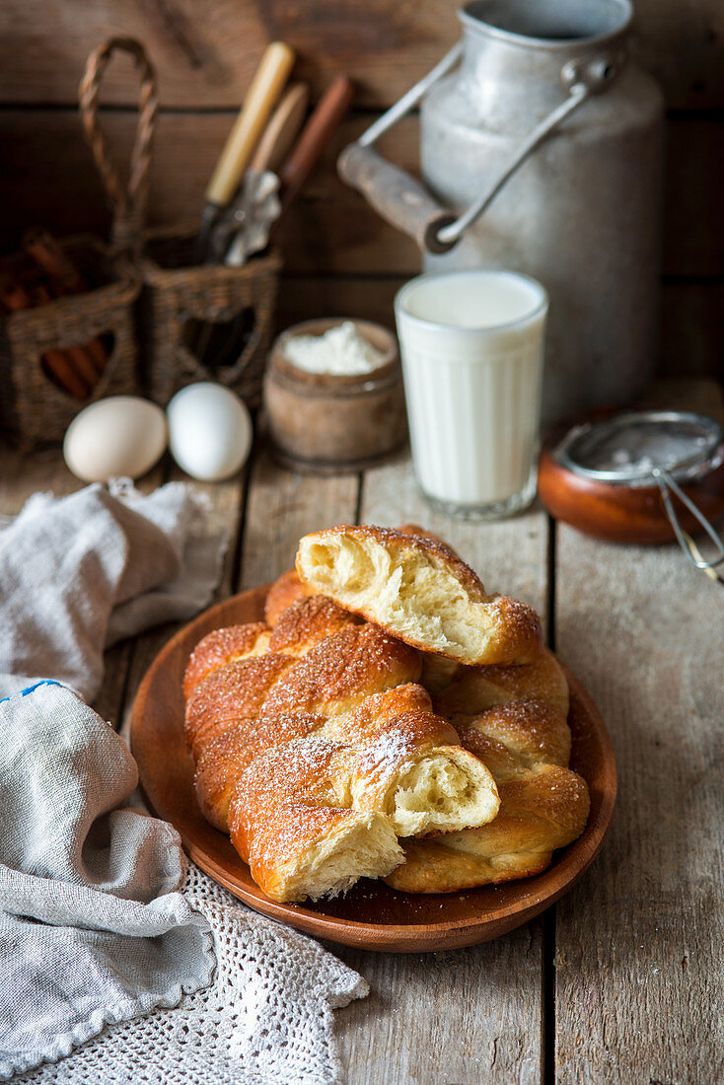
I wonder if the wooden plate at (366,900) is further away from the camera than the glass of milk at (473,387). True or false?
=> False
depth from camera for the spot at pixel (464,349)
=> Approx. 95.5 cm
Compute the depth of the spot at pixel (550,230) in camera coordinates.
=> Approx. 101.7 cm
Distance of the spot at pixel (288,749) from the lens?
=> Approx. 73.7 cm
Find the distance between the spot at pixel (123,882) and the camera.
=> Approx. 73.8 cm
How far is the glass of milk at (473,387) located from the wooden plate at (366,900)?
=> Approx. 34.6 cm
